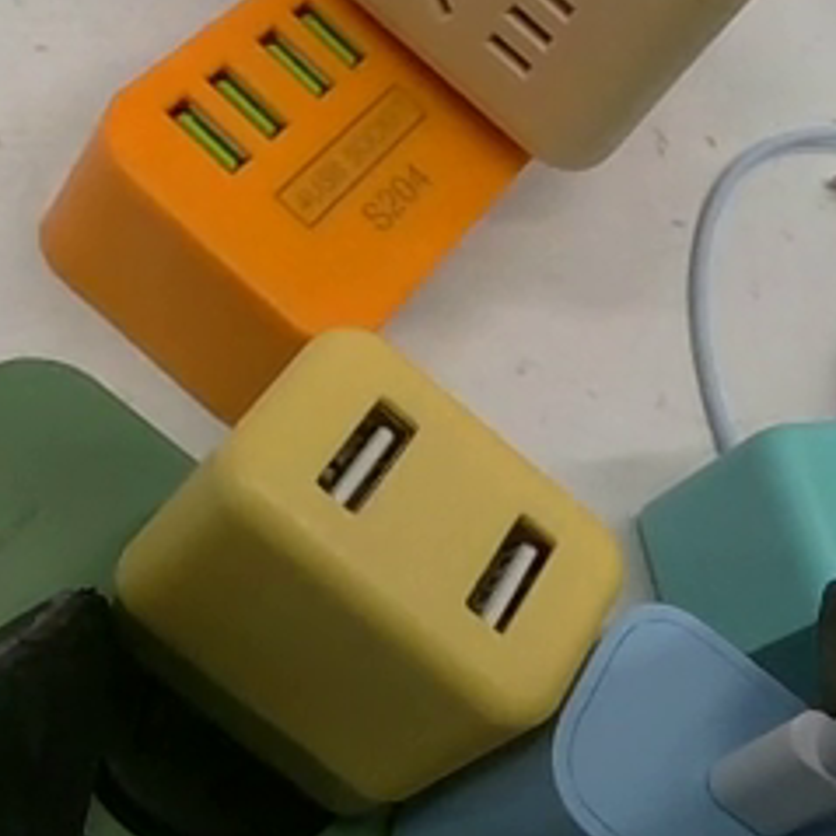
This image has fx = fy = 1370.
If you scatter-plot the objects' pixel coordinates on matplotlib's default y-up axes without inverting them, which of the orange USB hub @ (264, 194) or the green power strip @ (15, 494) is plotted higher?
The green power strip.
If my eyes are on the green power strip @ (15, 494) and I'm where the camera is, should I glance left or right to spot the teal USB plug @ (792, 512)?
Right.
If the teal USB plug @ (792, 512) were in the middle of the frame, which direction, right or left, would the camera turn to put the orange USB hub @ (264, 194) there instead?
Left.
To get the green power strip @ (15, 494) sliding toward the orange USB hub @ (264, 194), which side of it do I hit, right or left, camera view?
Left.
